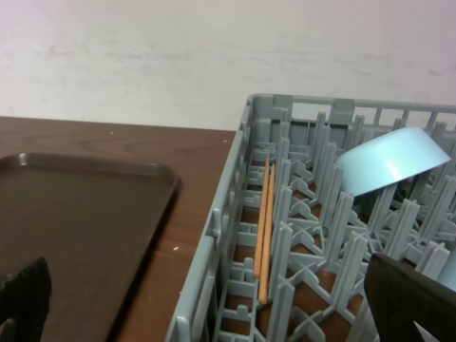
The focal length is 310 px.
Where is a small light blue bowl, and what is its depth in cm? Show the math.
Location: (388, 161)
Edge pixels: (336, 180), (434, 141)
Size in the image = sqrt((434 - 336)^2 + (180 - 141)^2) = 105 px
True size ≈ 10.5 cm
Distance from the camera = focal length * true size / size in the image = 310 * 10.5 / 105 = 31.0 cm
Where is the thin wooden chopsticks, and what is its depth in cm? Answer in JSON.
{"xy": [267, 229], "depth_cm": 33.0}
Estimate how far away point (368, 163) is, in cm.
31.3
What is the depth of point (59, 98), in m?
0.648
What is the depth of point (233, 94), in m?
0.587
